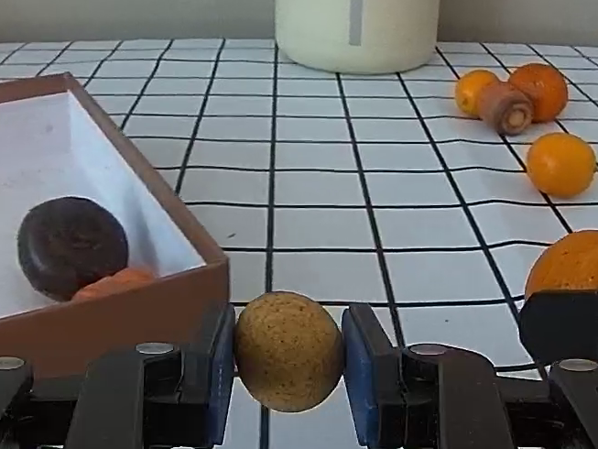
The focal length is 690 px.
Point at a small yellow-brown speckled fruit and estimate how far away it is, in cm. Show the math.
Position in the image: (288, 338)
Edge pixels: (288, 292), (288, 412)
Span in pixels = 412 - 292 = 120 px
Physical span ≈ 2.5 cm
Depth = focal length * physical span / span in pixels = 690 * 2.5 / 120 = 14.4 cm
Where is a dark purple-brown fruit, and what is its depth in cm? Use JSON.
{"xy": [69, 243], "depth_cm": 24.2}
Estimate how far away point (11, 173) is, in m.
0.349
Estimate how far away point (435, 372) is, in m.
0.096
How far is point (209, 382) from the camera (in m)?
0.103
